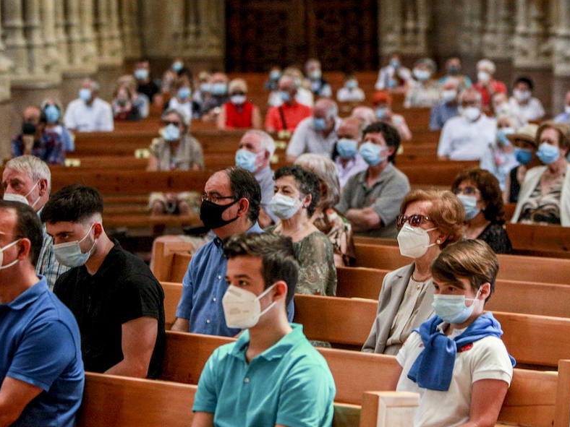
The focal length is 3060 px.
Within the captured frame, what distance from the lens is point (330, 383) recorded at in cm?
895

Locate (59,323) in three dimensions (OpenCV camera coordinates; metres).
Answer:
(-0.73, 0.35, 9.88)

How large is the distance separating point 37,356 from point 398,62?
1724 inches

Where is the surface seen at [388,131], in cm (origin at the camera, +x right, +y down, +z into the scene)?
(63, -50, 1863)

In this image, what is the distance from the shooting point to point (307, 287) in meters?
13.7

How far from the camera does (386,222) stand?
1815 cm

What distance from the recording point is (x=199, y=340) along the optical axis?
442 inches

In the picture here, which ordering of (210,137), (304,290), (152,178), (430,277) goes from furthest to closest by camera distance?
1. (210,137)
2. (152,178)
3. (304,290)
4. (430,277)

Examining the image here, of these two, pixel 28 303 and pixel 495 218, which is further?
pixel 495 218

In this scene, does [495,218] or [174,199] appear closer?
[495,218]

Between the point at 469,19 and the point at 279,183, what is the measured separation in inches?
1845

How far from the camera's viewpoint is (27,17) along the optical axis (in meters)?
41.6

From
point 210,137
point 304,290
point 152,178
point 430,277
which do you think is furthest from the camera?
point 210,137

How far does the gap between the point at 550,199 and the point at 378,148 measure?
1.08 m

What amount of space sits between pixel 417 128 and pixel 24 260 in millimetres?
26352

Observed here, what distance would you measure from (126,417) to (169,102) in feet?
105

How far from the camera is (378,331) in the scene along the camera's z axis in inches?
461

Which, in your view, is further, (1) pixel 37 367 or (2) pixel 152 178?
(2) pixel 152 178

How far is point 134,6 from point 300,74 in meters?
10.9

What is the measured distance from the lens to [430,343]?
32.9ft

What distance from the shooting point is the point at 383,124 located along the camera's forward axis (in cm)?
1871

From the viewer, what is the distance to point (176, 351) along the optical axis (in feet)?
37.3

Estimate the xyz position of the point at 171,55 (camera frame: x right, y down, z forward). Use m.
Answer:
(-2.30, -3.21, 62.29)
